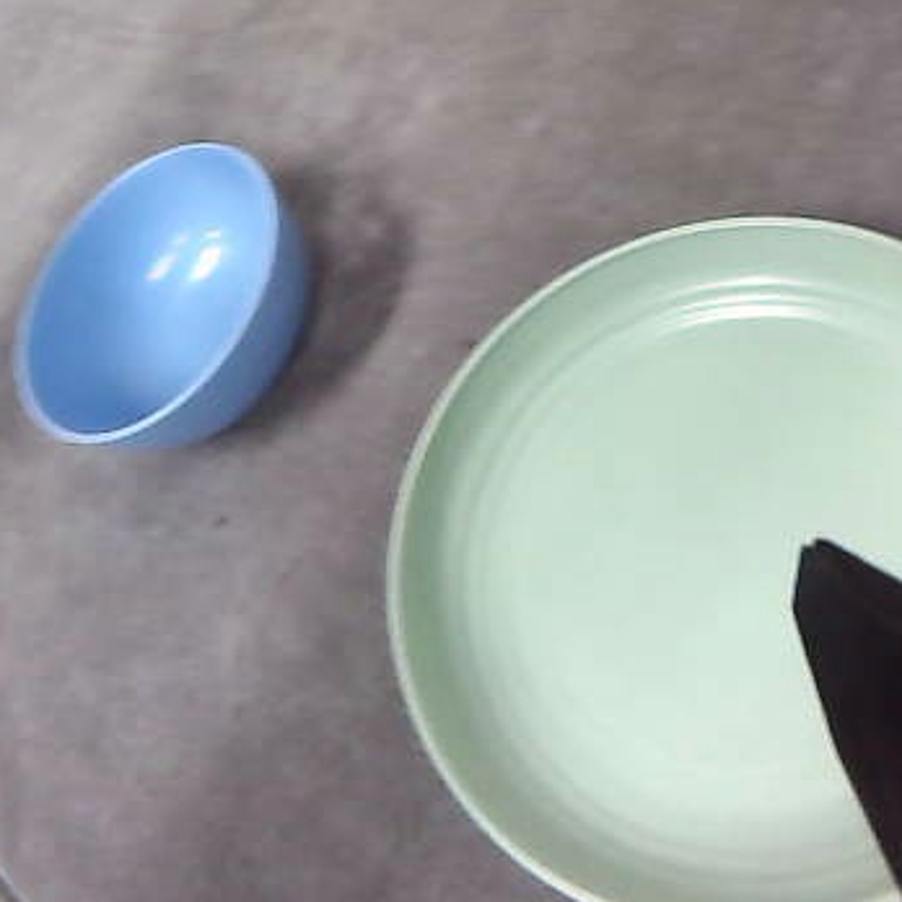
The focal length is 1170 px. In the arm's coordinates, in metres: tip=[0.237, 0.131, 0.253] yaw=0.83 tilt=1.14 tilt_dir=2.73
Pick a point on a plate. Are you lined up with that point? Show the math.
Plate: pixel (755, 558)
Where the gripper would land if lowered vertically: below the picture
Gap right in the picture ≈ -0.018 m
Gap up in the picture ≈ 0.095 m
Picture right, in the arm's axes = (cos(yaw), sin(yaw)) = (cos(0.83), sin(0.83)) = (0.675, 0.738)
Picture up, in the arm's axes = (-sin(yaw), cos(yaw)) = (-0.738, 0.675)
Move = gap right × picture right + gap up × picture up = -0.018 × (0.675, 0.738) + 0.095 × (-0.738, 0.675) = (-0.082, 0.051) m
Goal = tip + move = (0.237, 0.131) + (-0.082, 0.051) = (0.155, 0.182) m
Distance to move = √((-0.082)² + 0.051²) = 0.097 m
Lined up (within 0.02 m)? 0.097 ≥ 0.02, so no
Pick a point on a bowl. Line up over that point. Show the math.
Bowl: pixel (159, 299)
Where the gripper would land if lowered vertically: below the picture
Gap right in the picture ≈ -0.248 m
Gap up in the picture ≈ 0.274 m
Picture right, in the arm's axes = (cos(yaw), sin(yaw)) = (cos(0.83), sin(0.83)) = (0.675, 0.738)
Picture up, in the arm's axes = (-sin(yaw), cos(yaw)) = (-0.738, 0.675)
Move = gap right × picture right + gap up × picture up = -0.248 × (0.675, 0.738) + 0.274 × (-0.738, 0.675) = (-0.370, 0.002) m
Goal = tip + move = (0.237, 0.131) + (-0.370, 0.002) = (-0.133, 0.133) m
Distance to move = √((-0.370)² + 0.002²) = 0.370 m
Lined up before moving (within 0.02 m)? 0.370 ≥ 0.02, so no
